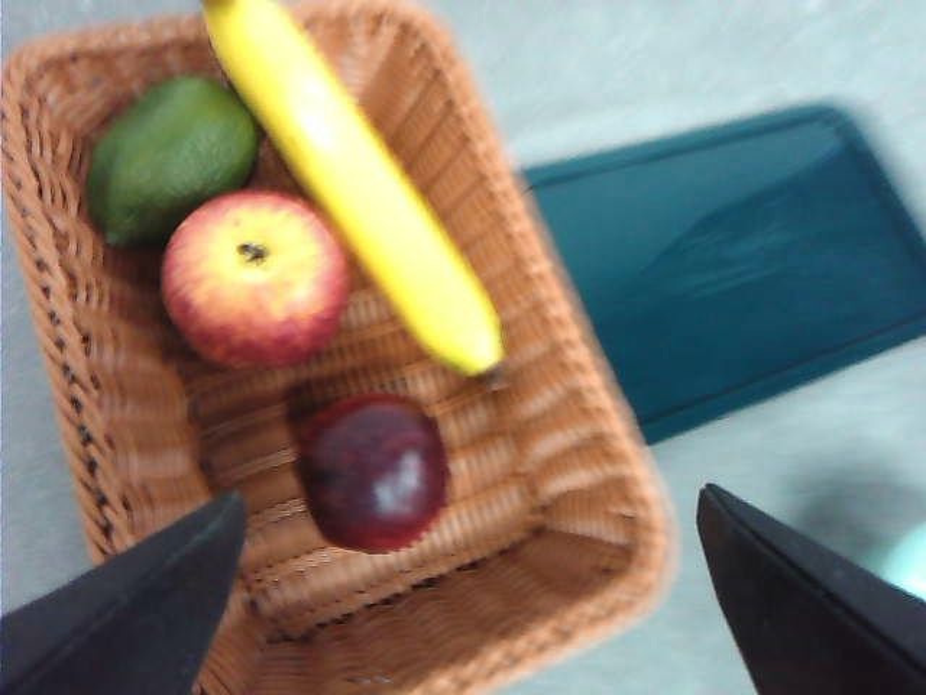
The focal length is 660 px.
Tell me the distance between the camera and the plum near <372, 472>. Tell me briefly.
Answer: Roughly 0.233 meters.
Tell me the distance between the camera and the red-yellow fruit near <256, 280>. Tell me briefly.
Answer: Roughly 0.239 meters.
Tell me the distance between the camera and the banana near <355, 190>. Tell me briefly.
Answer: Roughly 0.283 meters.
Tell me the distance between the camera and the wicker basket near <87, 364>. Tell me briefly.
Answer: Roughly 0.234 meters.
